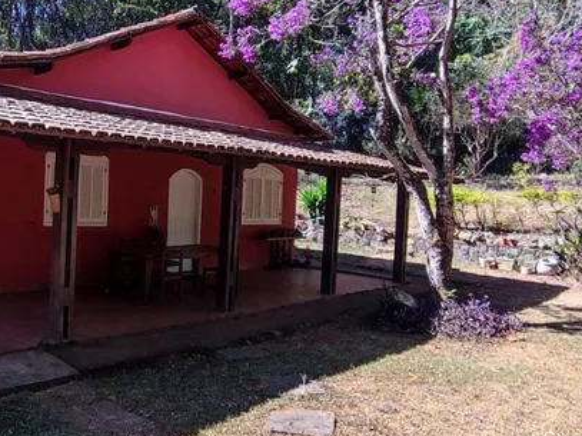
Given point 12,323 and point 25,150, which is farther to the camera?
point 25,150

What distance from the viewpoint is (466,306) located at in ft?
27.5

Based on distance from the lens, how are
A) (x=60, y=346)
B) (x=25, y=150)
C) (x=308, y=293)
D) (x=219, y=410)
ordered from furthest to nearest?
(x=308, y=293) → (x=25, y=150) → (x=60, y=346) → (x=219, y=410)

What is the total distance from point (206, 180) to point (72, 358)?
20.1 ft

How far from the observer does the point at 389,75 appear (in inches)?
322

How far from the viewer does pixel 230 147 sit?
7.14 m

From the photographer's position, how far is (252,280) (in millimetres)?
10922

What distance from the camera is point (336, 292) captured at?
10.4 metres

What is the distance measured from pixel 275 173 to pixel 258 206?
0.89 metres

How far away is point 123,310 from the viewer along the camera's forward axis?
24.9 ft

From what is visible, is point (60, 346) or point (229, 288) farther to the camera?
point (229, 288)

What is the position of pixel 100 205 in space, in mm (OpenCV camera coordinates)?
(-3131, -212, 9048)

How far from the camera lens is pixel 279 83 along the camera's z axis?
24684 millimetres

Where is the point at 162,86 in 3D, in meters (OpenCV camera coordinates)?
(-2.43, -2.47, 10.53)

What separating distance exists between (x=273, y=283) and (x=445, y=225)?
345 centimetres

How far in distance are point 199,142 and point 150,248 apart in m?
2.62

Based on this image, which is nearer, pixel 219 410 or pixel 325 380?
pixel 219 410

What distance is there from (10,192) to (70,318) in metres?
3.00

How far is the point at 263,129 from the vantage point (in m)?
12.9

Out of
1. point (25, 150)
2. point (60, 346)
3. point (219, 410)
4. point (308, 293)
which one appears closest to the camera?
point (219, 410)

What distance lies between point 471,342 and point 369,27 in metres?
5.21

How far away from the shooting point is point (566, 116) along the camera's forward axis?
1200 centimetres

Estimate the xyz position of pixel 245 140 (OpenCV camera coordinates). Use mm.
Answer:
(-744, -1199, 8948)
